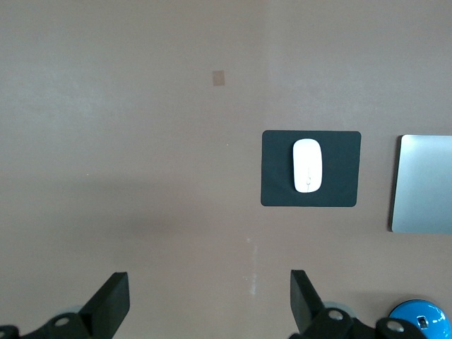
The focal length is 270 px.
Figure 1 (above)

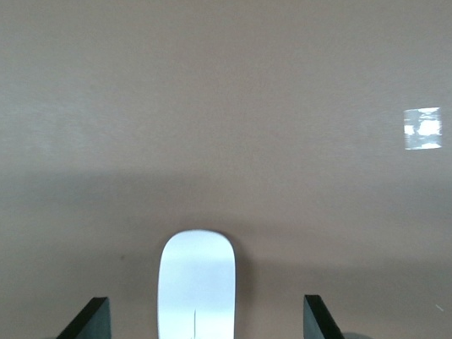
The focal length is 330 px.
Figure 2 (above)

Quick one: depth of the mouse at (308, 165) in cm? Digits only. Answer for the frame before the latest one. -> 56.1
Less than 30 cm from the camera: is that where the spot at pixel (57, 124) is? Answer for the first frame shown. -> no
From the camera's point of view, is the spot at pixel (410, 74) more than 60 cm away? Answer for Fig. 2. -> no
